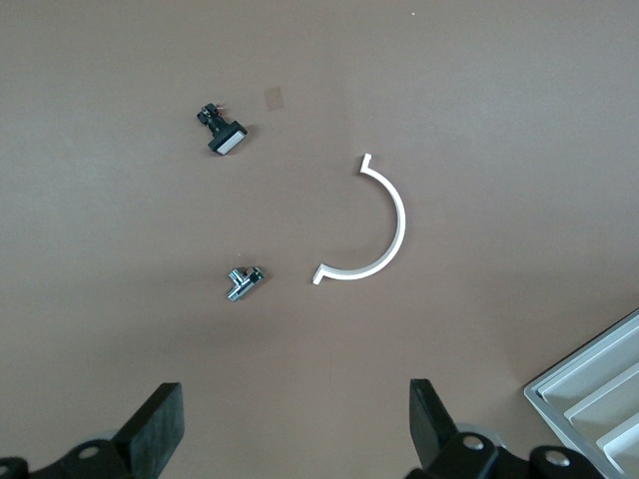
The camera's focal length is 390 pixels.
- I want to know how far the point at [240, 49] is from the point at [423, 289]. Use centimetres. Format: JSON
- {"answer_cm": 42.1}
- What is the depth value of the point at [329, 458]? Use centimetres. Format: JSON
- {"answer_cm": 61.2}
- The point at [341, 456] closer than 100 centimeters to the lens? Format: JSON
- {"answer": true}
